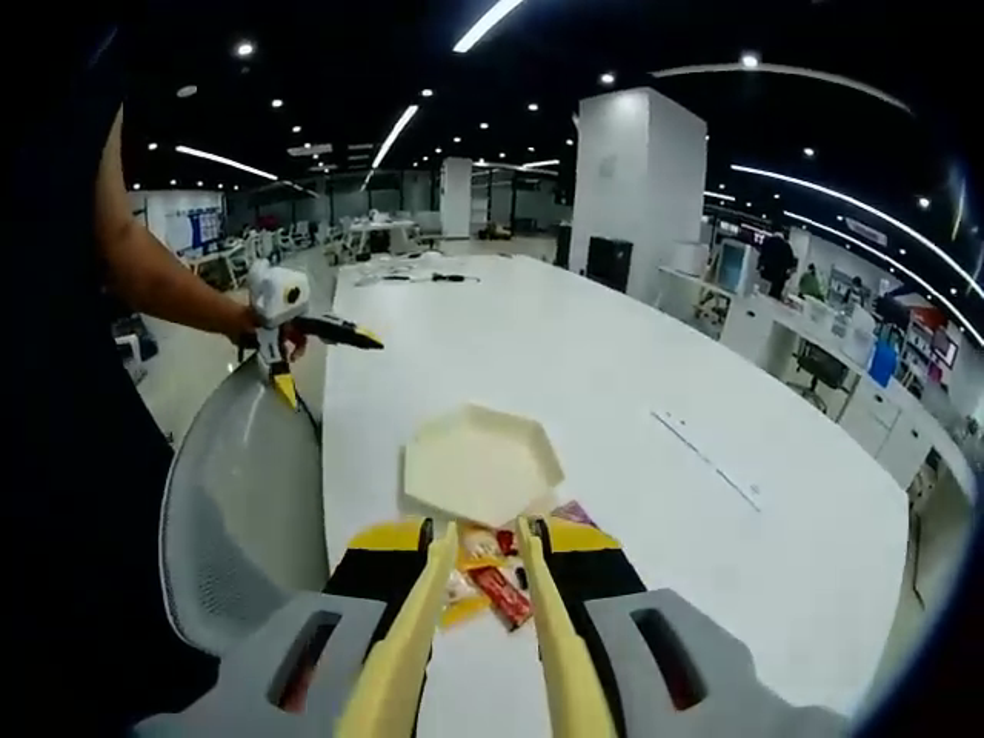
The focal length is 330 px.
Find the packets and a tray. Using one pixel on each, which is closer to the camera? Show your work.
Packets: pixel (492, 588), depth ~ 27.4 cm
Tray: pixel (480, 462), depth ~ 44.7 cm
Comparison: 27.4 < 44.7
Closer to the camera: packets
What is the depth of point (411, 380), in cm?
63.4
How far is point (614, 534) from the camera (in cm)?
34.5
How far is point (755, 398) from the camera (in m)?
0.628
